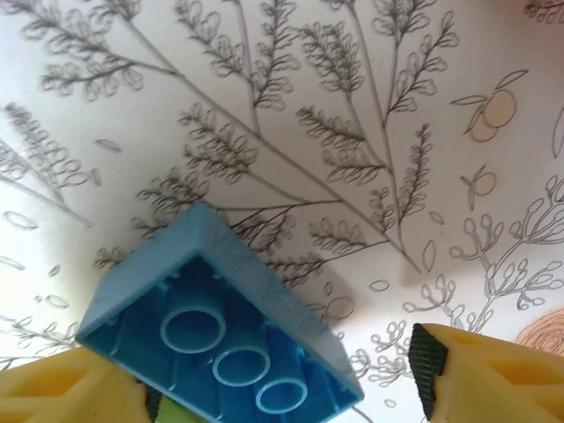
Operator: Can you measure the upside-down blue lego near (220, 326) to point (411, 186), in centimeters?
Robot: Around 5.9cm.
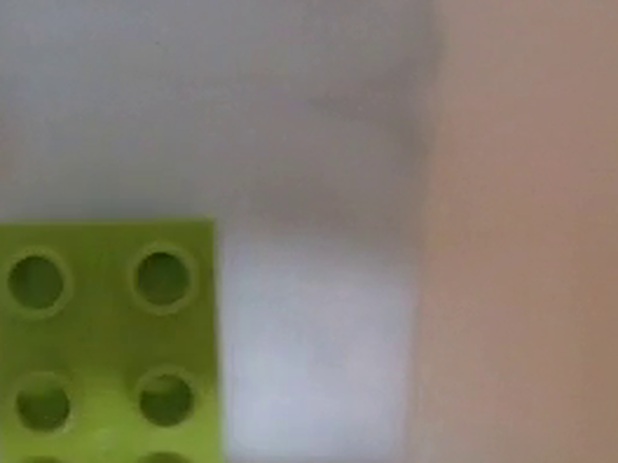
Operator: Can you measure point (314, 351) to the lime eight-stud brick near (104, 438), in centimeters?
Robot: Around 4.1cm.
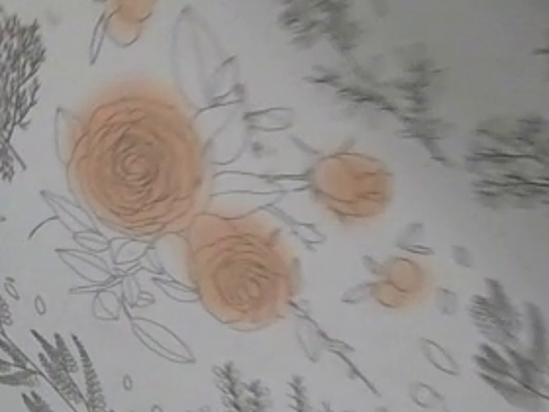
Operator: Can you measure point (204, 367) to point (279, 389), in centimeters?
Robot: Around 2.2cm.
